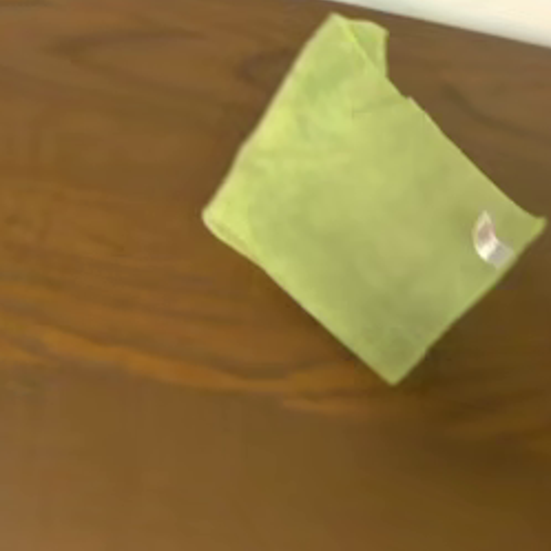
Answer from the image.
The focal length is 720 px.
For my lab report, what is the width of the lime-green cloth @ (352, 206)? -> Approx. 19.9 centimeters
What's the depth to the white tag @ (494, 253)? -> Approx. 50.8 centimeters
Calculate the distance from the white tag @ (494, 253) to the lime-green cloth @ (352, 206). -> Approx. 10.7 centimeters
